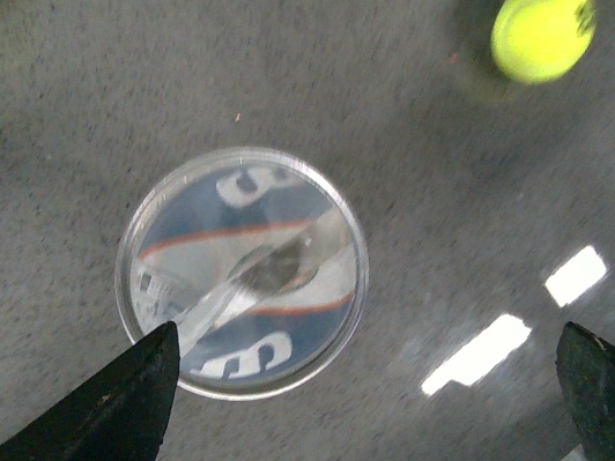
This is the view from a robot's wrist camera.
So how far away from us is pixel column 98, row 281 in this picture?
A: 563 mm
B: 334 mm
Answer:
B
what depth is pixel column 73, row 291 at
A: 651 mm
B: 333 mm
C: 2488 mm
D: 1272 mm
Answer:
B
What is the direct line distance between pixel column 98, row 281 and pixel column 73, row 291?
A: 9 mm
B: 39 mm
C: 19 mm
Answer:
C
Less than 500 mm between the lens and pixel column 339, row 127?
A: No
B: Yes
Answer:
B
